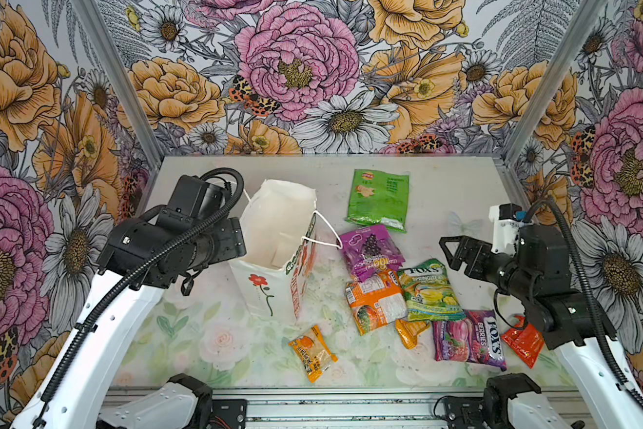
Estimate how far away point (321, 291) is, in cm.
93.3
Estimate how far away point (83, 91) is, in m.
0.879
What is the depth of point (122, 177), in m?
1.048
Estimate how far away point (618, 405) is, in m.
0.437
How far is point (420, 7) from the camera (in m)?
0.905
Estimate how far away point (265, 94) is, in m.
1.077
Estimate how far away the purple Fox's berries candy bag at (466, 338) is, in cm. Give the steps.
Endpoints: (432, 338), (501, 338)
True span ≈ 15.2 cm
Span in the image = 501 - 432 = 69 px
Focal length ≈ 370 px
Distance = focal length * true span / span in the image = 370 * 15.2 / 69 = 81.5 cm
